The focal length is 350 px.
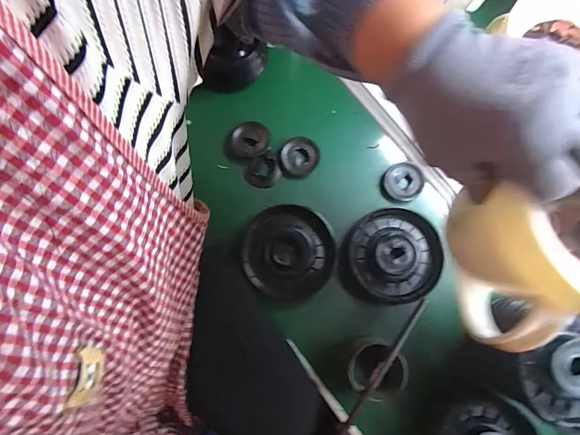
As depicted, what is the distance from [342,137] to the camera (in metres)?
0.56

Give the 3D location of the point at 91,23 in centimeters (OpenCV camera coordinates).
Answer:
(-10.9, -10.7, 19.4)

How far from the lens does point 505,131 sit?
18.9 centimetres

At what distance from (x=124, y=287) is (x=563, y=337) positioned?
0.47 metres

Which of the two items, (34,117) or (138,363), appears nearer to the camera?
(34,117)

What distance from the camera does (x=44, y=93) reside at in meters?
0.18

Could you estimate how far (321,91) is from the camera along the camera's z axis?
569mm

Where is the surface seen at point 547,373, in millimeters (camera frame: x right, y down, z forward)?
(299, 181, 409)

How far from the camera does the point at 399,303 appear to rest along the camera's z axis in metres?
0.52

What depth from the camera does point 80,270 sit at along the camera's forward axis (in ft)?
0.80

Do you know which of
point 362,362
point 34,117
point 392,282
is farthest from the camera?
point 392,282

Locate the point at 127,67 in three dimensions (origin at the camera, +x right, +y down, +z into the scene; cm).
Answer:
(-10.3, -9.5, 22.3)

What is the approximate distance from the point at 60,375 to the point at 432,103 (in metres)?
0.29

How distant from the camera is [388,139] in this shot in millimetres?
561

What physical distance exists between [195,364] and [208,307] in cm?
7.6

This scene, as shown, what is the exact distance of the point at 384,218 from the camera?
0.55 metres

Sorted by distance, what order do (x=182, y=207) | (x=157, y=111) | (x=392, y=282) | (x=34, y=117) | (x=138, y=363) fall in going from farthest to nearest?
(x=392, y=282), (x=138, y=363), (x=182, y=207), (x=157, y=111), (x=34, y=117)

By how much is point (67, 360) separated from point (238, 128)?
40.0 centimetres

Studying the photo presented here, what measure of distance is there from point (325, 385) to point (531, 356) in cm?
26.4

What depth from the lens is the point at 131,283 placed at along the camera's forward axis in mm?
273

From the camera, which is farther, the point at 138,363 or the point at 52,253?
the point at 138,363

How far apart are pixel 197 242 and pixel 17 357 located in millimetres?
180

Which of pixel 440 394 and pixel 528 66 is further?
pixel 440 394
